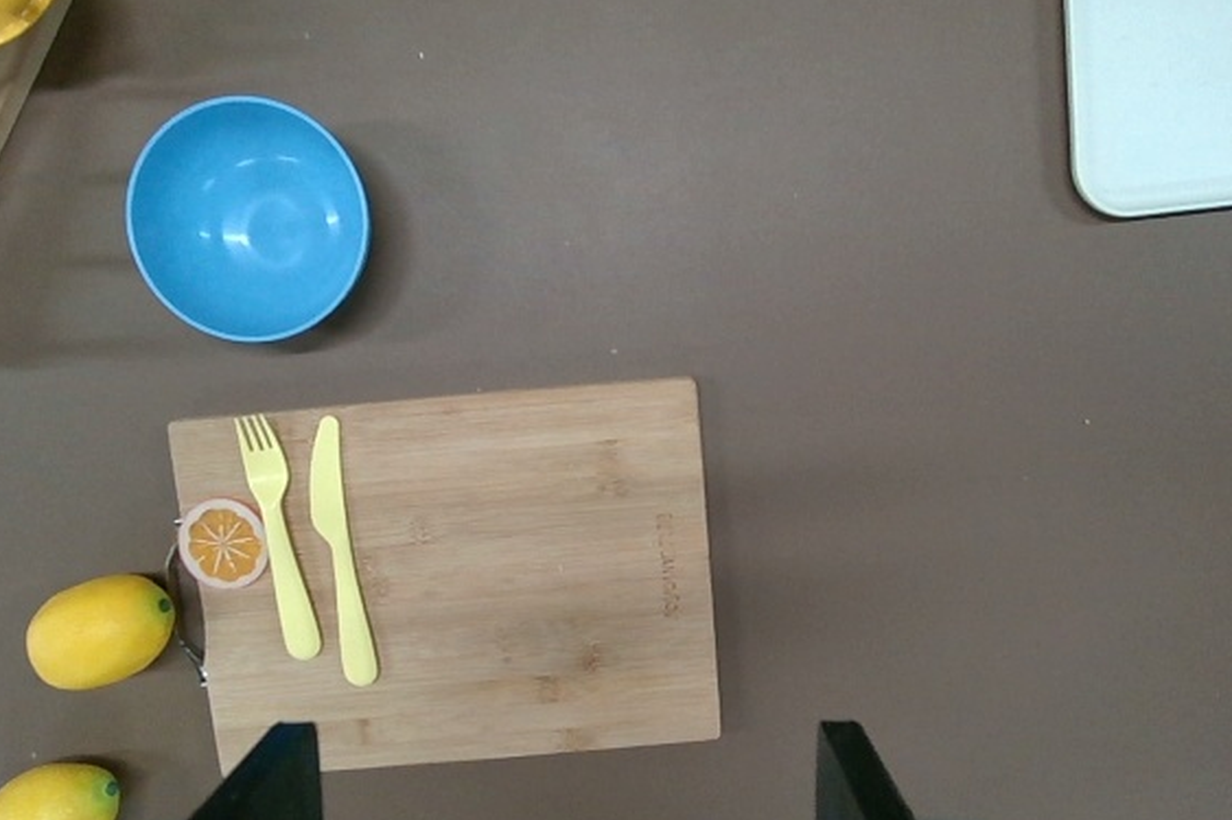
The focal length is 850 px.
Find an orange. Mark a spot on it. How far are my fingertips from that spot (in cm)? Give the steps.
Where the fingertips would meet: at (570, 741), depth ≈ 16.4 cm
Orange: at (219, 532), depth ≈ 52.9 cm
Forward = object depth - fingertip depth = 52.9 - 16.4 = 36.5 cm
Right of the fingertips ≈ -24.3 cm
Down from the fingertips ≈ 0.8 cm
Distance = √(forward² + right² + down²) = √(36.5² + (-24.3)² + 0.8²) = 43.9 cm
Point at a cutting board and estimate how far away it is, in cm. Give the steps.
Pixel: (532, 541)
Opposite edges: (200, 597), (708, 559)
Apparent size = √((708 - 200)² + (597 - 559)²) = 509 px
Real size ≈ 32.5 cm
Distance = focal length × real size / apparent size = 850 × 32.5 / 509 = 54.3 cm
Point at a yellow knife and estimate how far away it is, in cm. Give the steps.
Pixel: (327, 475)
Opposite edges: (317, 424), (360, 685)
Apparent size = √((360 - 317)² + (685 - 424)²) = 265 px
Real size ≈ 17.0 cm
Distance = focal length × real size / apparent size = 850 × 17.0 / 265 = 54.5 cm
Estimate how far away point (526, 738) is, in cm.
55.1
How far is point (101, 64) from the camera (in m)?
0.51
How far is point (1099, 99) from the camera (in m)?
0.52
